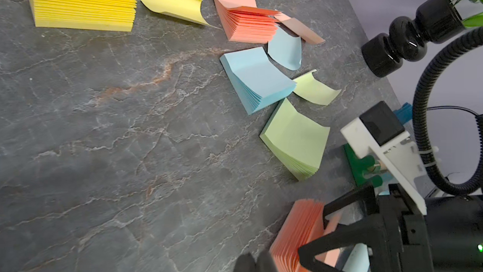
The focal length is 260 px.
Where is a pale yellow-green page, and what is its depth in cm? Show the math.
Location: (312, 90)
Opposite edges: (299, 76), (330, 102)
Size in the image = sqrt((330 - 299)^2 + (102 - 76)^2) = 40 px
Actual size ≈ 6.2 cm
Depth = focal length * actual size / size in the image = 260 * 6.2 / 40 = 40.3 cm
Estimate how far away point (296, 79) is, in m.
0.389
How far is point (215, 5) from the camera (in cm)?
35.5
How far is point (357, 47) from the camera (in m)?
0.611
